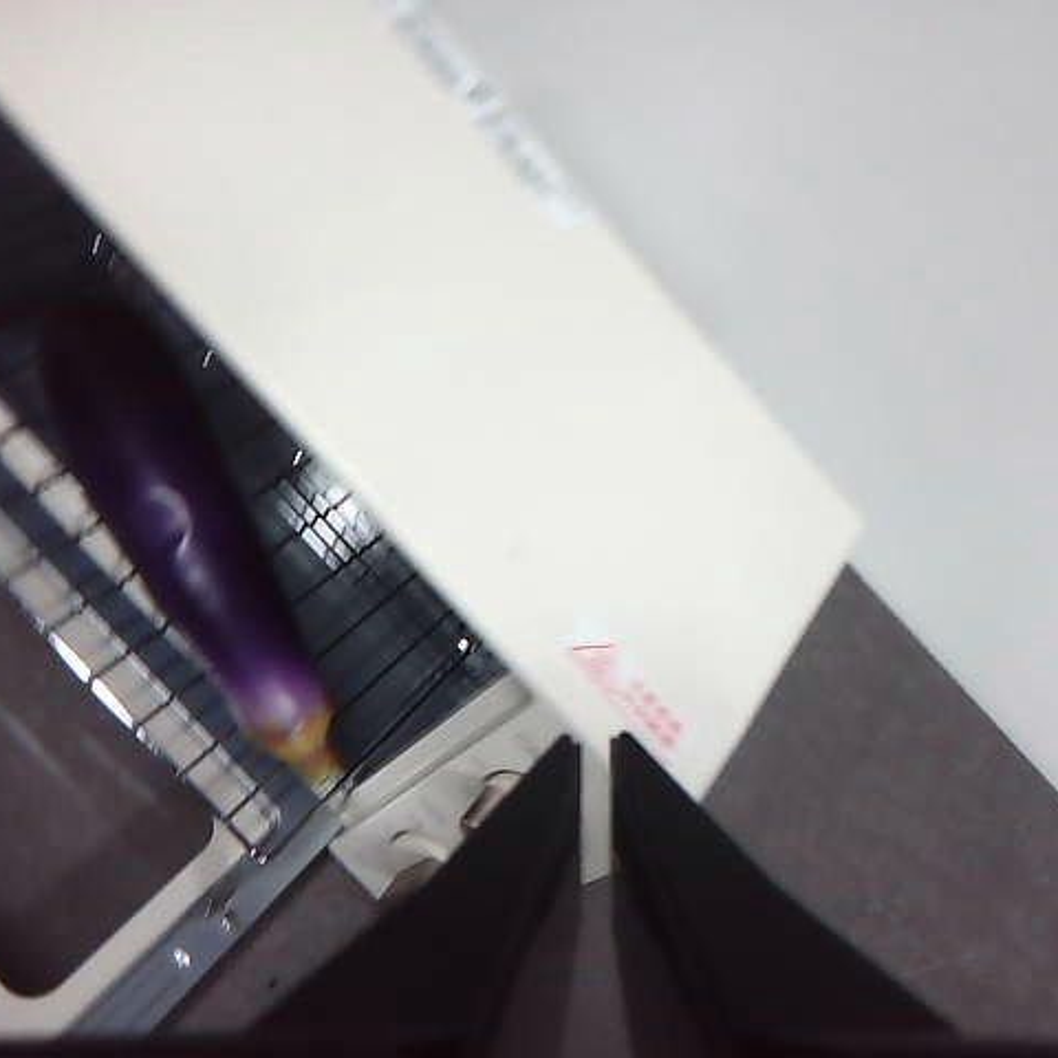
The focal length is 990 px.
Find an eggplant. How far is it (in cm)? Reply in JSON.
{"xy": [144, 457], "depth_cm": 35.7}
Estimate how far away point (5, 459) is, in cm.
40.3
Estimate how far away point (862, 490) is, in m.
0.763
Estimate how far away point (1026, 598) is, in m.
0.743
